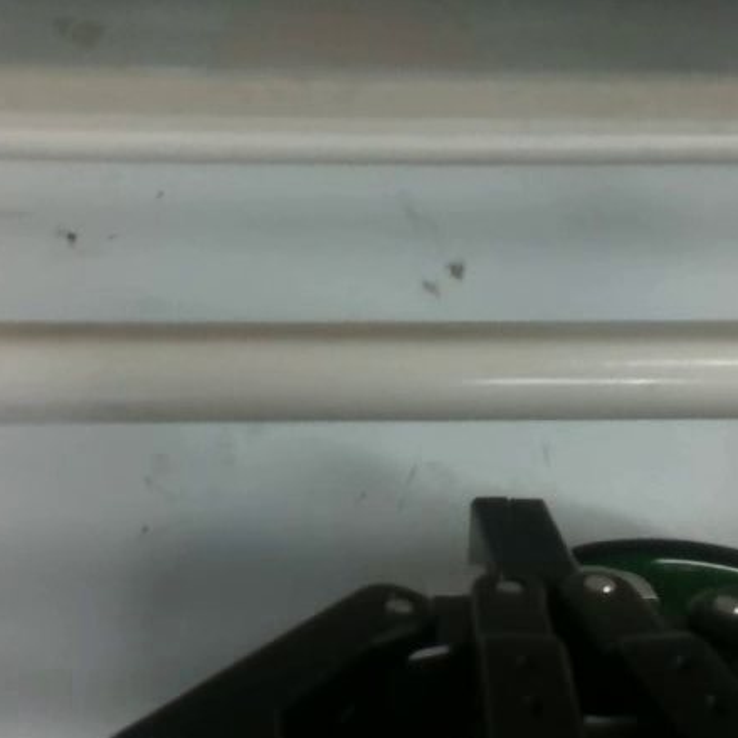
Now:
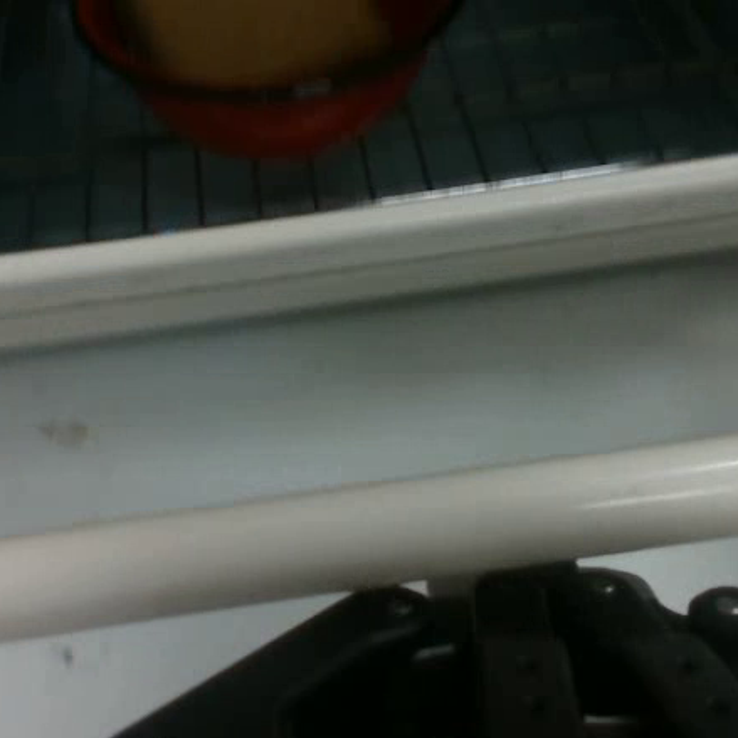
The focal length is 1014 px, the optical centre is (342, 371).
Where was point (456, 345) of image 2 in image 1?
[495, 12]
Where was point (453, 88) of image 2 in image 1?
out of view
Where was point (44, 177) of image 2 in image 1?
out of view
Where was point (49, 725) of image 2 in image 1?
[48, 302]
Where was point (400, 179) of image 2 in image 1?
out of view
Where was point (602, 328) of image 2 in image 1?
[648, 16]
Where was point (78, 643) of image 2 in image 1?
[81, 234]
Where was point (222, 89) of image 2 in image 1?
out of view
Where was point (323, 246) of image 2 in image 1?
out of view
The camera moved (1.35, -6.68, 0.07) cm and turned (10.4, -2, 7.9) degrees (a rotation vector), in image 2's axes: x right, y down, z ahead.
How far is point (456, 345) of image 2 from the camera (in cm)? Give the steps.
Same point in image 1: (495, 12)
Lens distortion: small
With the camera's turn undone = (495, 12) rotated by (-10.4, 2, -7.9) degrees = (487, 188)
Disparity in y = 188 − 345 = -157 px
Pixels from centre = 188 − 371 = -183 px
Depth = (focal length × move down − pixels from centre × move ahead) / disparity = (1014 × (-6.68) − (-183) × 0.07) / (-157) = (-6773.52 − (-12.81)) / (-157) = -6760.71 / (-157) = 43.1 cm
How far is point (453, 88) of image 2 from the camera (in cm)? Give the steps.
Same point in image 1: out of view, so can't triangulate
Estimated depth ≈ 53.2 cm
